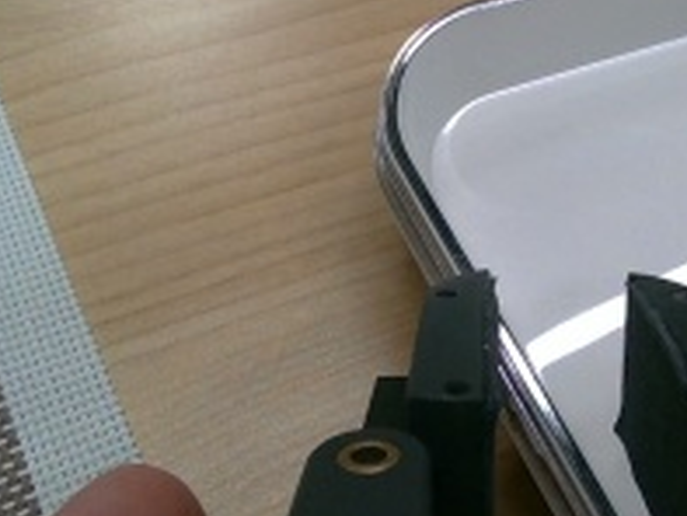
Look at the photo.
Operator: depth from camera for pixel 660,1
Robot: 16.2 centimetres
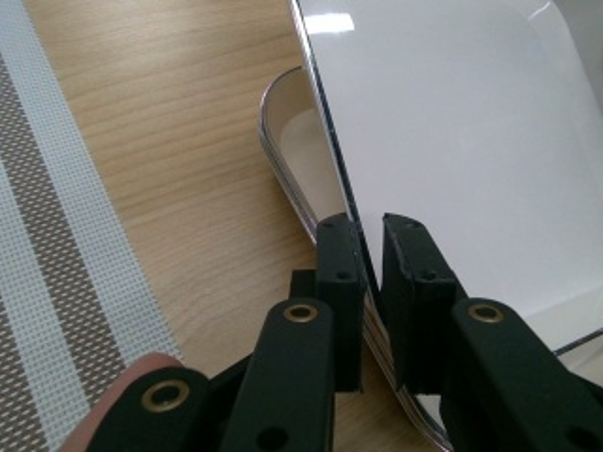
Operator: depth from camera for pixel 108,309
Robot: 12.8 centimetres
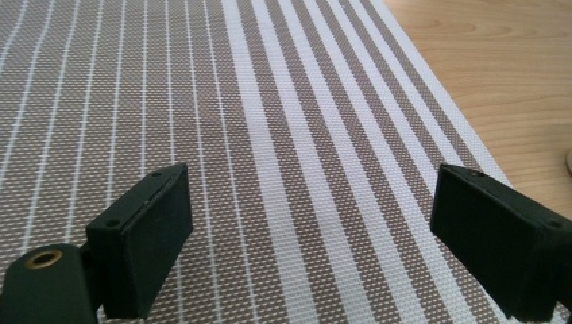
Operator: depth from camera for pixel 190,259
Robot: 11.3 centimetres
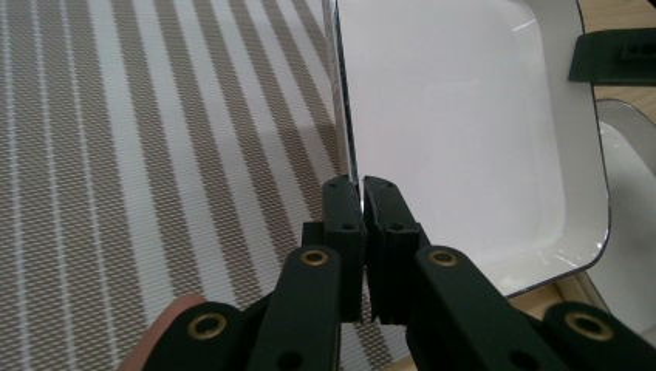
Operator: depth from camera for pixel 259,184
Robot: 16.9 centimetres
